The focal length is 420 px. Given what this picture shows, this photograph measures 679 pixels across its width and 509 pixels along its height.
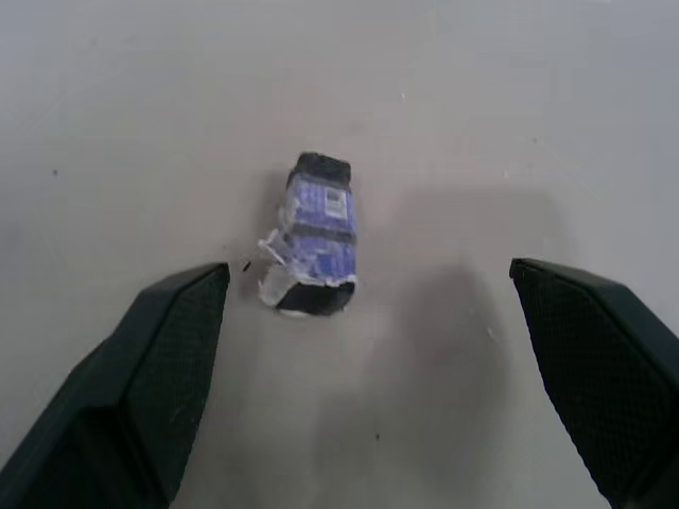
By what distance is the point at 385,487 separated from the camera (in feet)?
0.31

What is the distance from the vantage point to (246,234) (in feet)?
0.40

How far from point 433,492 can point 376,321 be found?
0.139ft

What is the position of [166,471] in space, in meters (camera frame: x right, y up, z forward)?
(-0.026, -0.034, 0.065)

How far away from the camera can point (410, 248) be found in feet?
0.42

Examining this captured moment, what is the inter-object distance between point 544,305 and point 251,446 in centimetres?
7.1

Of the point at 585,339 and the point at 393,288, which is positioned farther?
the point at 393,288

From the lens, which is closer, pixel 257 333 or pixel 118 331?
pixel 118 331

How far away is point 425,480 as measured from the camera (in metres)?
0.10

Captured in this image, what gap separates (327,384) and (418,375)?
24mm

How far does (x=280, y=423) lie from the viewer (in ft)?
0.32

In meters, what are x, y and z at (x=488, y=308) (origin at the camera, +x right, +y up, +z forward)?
(0.044, -0.015, 0.119)

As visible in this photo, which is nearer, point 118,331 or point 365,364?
point 118,331

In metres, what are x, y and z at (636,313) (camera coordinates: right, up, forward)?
(0.050, -0.010, 0.068)

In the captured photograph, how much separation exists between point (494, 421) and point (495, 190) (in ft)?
0.26

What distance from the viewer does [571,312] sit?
7.7 centimetres

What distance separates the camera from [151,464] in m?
0.06

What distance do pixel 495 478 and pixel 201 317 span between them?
0.08 meters

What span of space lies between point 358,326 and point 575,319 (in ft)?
0.17

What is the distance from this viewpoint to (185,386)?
0.238 ft

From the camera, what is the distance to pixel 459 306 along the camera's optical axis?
118 millimetres
